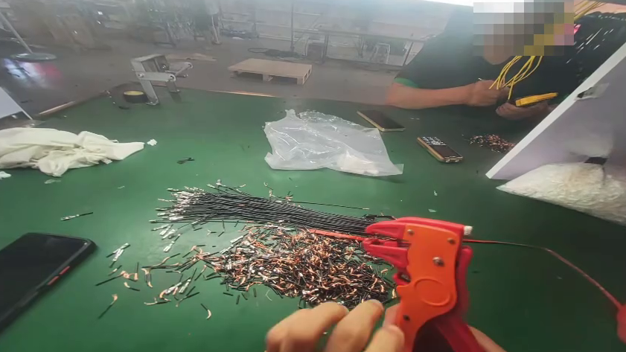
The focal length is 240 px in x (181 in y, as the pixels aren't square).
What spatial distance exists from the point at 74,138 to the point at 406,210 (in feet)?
1.835

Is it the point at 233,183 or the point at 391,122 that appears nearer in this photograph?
the point at 233,183

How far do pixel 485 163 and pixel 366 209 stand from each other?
1.230ft

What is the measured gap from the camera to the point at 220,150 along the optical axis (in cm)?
48.5

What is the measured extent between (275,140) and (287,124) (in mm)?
62

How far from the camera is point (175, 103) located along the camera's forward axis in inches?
27.16

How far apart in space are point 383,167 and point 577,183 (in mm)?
312

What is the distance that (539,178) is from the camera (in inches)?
16.21

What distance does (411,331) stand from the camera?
0.506 feet

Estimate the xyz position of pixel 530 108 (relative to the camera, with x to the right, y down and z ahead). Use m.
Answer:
(0.601, -0.247, 0.647)

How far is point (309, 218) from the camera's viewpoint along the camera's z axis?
12.91 inches

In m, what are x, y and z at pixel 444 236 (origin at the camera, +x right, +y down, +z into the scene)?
(0.087, 0.053, 0.149)

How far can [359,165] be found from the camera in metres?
0.437

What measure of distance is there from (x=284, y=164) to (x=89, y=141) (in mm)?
322

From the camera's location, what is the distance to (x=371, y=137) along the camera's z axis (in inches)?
22.34

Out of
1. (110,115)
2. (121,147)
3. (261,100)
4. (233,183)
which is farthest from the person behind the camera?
(261,100)

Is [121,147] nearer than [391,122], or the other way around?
[121,147]

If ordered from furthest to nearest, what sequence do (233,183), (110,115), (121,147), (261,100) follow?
(261,100), (110,115), (121,147), (233,183)

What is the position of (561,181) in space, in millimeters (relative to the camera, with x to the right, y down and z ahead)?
(416, 13, 380)

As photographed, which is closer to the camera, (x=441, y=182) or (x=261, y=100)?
(x=441, y=182)

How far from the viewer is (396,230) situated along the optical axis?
16.9cm

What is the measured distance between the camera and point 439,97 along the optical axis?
700mm

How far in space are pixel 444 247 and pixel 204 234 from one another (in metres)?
0.273
